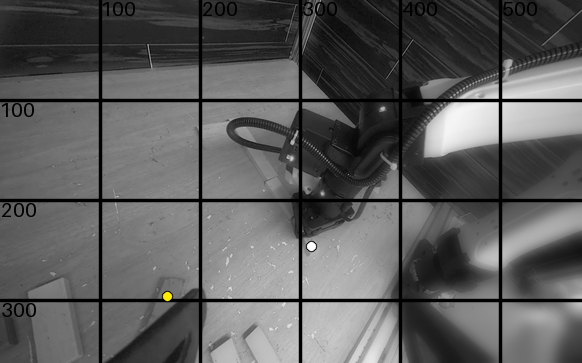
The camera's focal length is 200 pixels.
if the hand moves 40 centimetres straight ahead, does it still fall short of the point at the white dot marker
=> No.
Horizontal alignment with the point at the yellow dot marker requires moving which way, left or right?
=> left
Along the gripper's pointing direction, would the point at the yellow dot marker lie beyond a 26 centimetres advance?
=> No.
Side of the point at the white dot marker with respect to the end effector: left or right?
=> right
